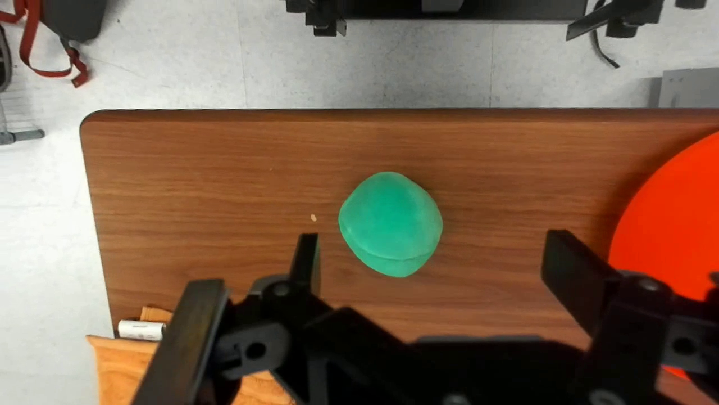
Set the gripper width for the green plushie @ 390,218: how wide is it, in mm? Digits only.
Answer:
63
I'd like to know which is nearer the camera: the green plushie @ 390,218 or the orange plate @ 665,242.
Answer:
green plushie
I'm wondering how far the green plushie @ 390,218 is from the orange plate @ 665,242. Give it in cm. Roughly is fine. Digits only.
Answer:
19
